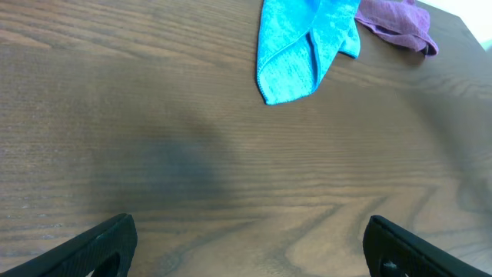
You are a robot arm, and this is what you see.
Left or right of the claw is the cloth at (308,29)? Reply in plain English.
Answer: right
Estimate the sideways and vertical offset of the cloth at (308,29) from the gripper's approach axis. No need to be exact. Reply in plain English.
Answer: It's 10cm right and 5cm up.
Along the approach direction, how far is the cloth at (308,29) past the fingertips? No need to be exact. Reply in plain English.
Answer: Roughly 36cm ahead of the tips.
